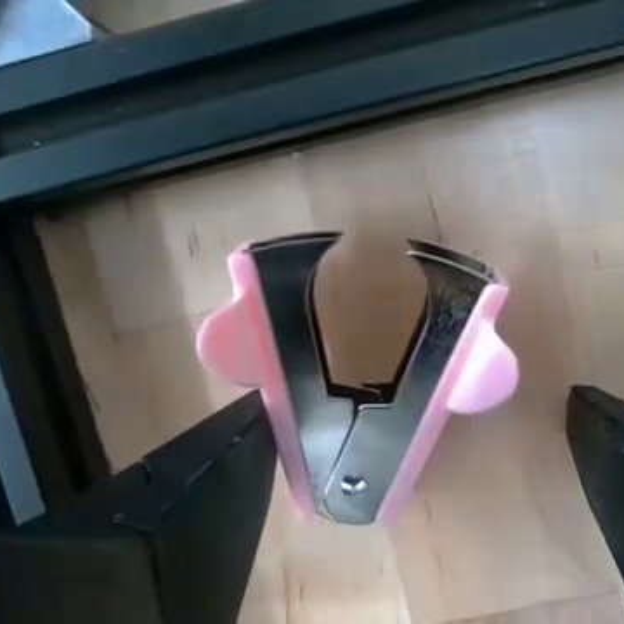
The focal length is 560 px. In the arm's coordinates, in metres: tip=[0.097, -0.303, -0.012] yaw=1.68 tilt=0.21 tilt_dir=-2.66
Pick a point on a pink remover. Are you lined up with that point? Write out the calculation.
Pink remover: at (361, 390)
Spot straight below the gripper: (434, 407)
Error right in the image ≈ -0.012 m
Error up in the image ≈ 0.007 m
Image right, in the arm's axes = (cos(yaw), sin(yaw)) = (cos(1.68), sin(1.68)) = (-0.109, 0.994)
Image up, in the arm's axes = (-sin(yaw), cos(yaw)) = (-0.994, -0.109)
Move = error right * image right + error up * image up = -0.012 * (-0.109, 0.994) + 0.007 * (-0.994, -0.109) = (-0.006, -0.013) m
Goal = tip + move = (0.097, -0.303) + (-0.006, -0.013) = (0.091, -0.316) m
Distance to move = sqrt((-0.006)^2 + (-0.013)^2) = 0.014 m
Lined up (within 0.02 m)? 0.014 < 0.02, so yes
